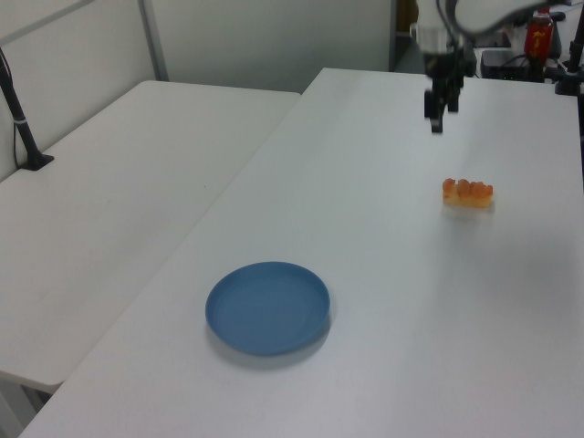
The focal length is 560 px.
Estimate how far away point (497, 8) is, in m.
0.863
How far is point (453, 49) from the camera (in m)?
1.041
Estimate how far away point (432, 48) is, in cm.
104.6
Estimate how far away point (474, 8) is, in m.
0.869
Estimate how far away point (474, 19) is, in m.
0.881
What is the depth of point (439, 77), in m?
1.064
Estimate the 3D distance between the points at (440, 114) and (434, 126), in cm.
3.0
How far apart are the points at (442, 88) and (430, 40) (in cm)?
9.9
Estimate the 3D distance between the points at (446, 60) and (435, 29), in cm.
6.5
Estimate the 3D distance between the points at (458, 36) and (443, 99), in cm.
12.1
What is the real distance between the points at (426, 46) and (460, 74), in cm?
14.3
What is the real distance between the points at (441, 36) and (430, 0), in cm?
6.8
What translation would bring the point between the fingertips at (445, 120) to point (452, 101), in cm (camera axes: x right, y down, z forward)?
1.8, -4.3, 1.6
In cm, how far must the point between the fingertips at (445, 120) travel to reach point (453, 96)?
5.6
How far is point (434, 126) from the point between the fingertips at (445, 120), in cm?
5.8
